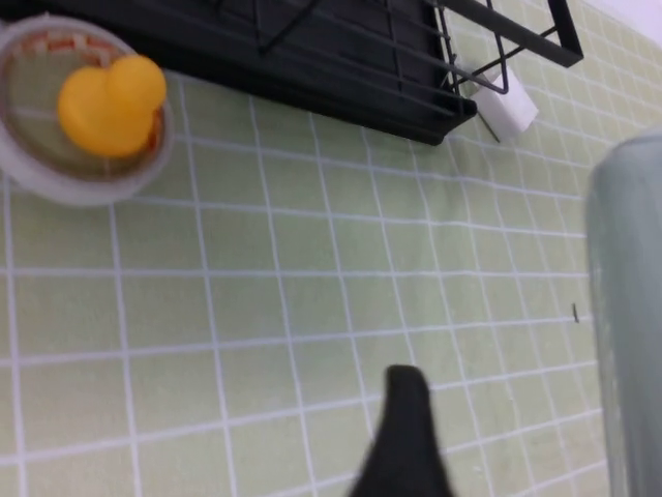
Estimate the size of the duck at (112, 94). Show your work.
Real size: about 5.4 cm
Endpoints: (88, 151), (129, 55)
Apparent size = sqrt((129 - 88)^2 + (151 - 55)^2) = 104 px
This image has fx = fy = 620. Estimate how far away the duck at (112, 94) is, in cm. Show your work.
Distance from the camera = focal length * real size / apparent size = 620 * 5.4 / 104 = 32.2 cm
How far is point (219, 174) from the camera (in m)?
0.387
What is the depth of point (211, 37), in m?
0.392
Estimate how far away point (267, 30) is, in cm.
42.1
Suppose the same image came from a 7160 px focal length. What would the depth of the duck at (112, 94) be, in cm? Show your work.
Distance from the camera = focal length * real size / apparent size = 7160 * 5.4 / 104 = 371.8 cm
